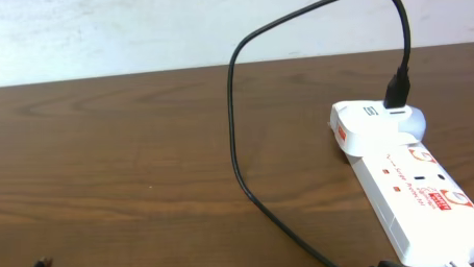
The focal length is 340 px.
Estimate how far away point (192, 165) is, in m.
0.365
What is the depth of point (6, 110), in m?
0.546
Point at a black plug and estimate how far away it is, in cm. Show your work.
Location: (399, 83)
Opposite edges: (393, 107), (404, 66)
Size in pixels = √((404 − 393)² + (107 − 66)²) = 42 px
Real size ≈ 3.5 cm
Distance = focal length × real size ÷ size in pixels = 340 × 3.5 ÷ 42 = 28.3 cm
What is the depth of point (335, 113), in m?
0.330
